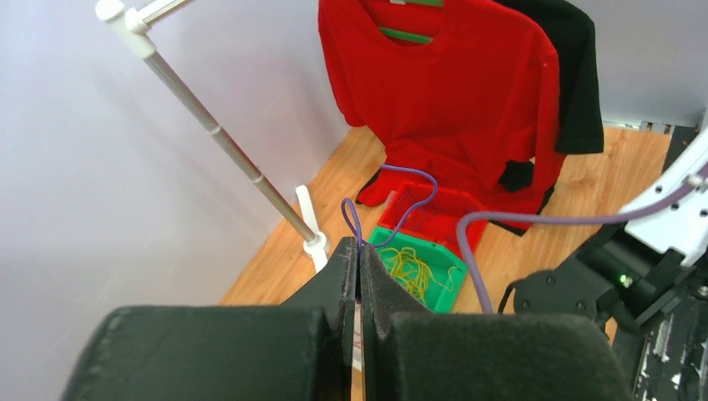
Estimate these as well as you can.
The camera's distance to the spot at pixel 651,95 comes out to 29.1 inches.
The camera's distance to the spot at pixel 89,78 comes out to 20.6 inches.
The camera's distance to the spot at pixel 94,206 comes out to 22.6 inches.
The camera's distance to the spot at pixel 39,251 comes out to 20.9 inches.
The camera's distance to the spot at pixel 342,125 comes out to 39.2 inches.
